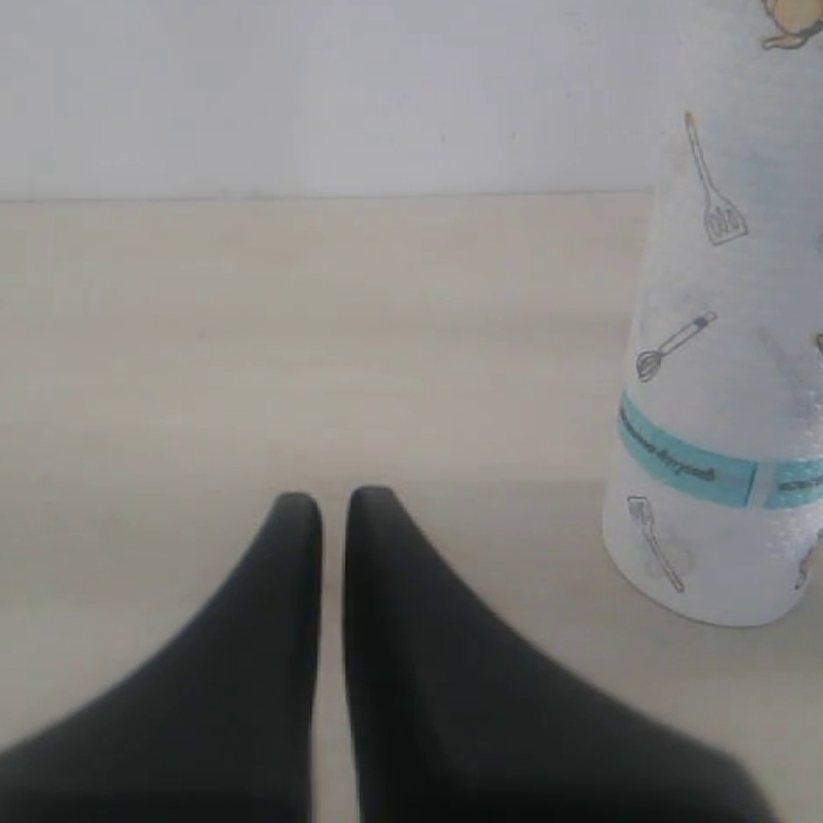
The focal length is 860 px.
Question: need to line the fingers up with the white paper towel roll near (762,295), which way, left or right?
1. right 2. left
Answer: 1

